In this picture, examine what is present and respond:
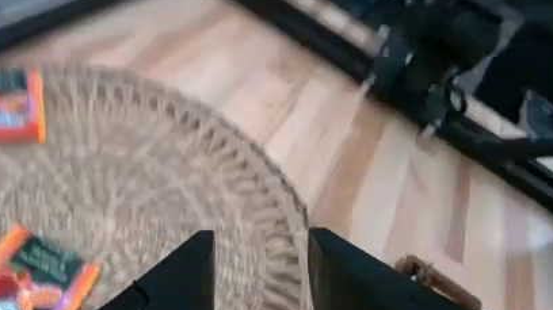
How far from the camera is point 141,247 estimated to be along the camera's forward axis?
316mm

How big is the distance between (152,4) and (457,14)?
37.4 cm

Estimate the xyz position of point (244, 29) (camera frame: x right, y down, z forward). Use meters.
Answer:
(-0.046, -0.174, 0.614)

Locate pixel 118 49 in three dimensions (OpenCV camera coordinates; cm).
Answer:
(-17.1, -11.4, 46.3)

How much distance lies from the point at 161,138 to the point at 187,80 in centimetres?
10.5

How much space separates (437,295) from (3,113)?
356 millimetres

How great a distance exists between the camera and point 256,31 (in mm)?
627

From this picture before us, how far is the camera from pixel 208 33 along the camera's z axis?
0.567 metres

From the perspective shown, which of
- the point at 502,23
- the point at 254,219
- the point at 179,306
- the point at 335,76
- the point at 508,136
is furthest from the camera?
the point at 508,136

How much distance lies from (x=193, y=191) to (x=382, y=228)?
20.9 centimetres

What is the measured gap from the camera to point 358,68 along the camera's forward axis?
653 millimetres

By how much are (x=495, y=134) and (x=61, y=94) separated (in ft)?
1.923

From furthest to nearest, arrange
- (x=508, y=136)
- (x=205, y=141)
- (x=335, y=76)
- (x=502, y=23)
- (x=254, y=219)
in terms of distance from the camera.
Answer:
1. (x=508, y=136)
2. (x=335, y=76)
3. (x=502, y=23)
4. (x=205, y=141)
5. (x=254, y=219)

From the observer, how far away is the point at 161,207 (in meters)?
0.348

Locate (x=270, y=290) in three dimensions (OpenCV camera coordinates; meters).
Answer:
(-0.005, 0.107, 0.345)

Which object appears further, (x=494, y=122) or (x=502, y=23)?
(x=494, y=122)

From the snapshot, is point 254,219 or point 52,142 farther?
point 254,219

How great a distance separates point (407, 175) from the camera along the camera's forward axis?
1.819ft

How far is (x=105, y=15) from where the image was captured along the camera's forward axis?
1.618 ft

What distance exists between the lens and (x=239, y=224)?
0.374 m

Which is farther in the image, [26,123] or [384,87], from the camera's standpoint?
[384,87]

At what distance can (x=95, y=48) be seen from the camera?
447 mm

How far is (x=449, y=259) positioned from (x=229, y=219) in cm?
25.5
